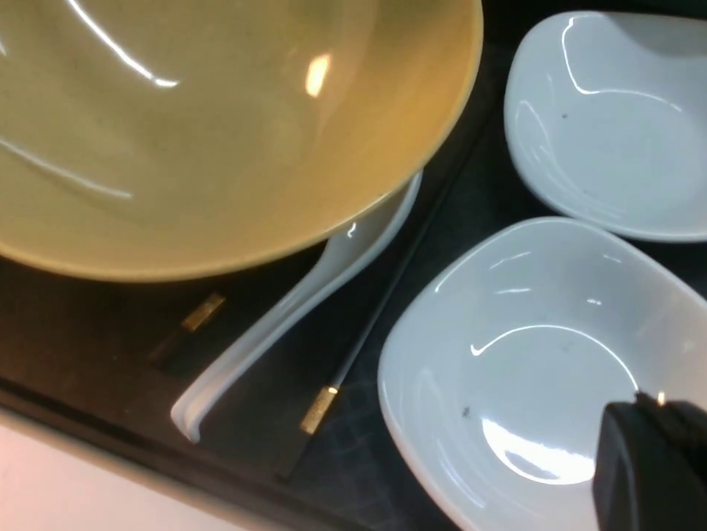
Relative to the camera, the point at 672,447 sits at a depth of 90 mm.
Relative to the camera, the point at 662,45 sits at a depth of 326 mm.
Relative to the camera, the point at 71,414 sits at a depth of 275 mm.
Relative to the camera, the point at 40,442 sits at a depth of 272 mm.
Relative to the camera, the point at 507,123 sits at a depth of 297 mm.
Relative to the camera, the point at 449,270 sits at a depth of 260 mm.
